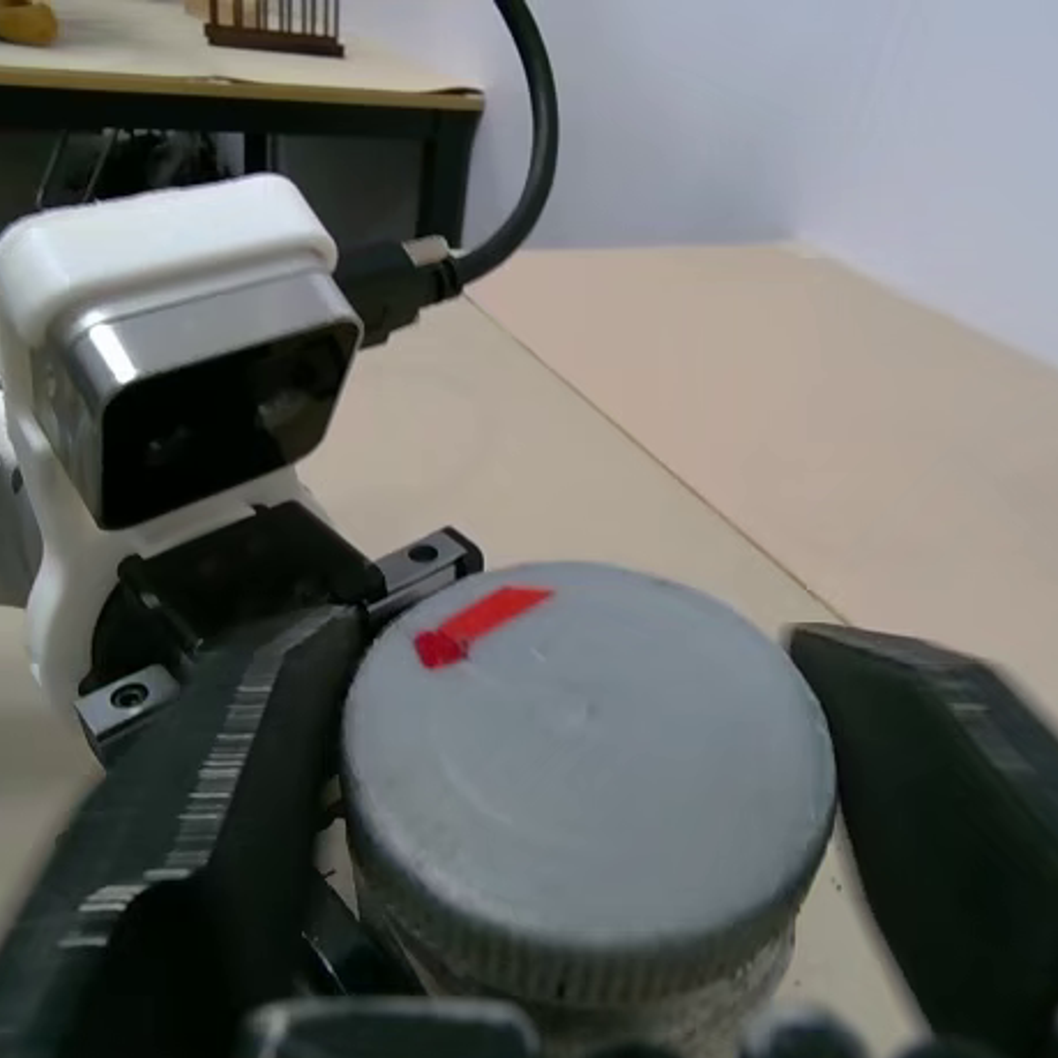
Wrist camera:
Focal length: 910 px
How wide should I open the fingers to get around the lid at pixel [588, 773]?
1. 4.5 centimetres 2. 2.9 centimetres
1. 4.5 centimetres
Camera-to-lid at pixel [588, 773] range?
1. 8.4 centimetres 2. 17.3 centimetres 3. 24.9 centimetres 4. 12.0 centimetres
1. 8.4 centimetres
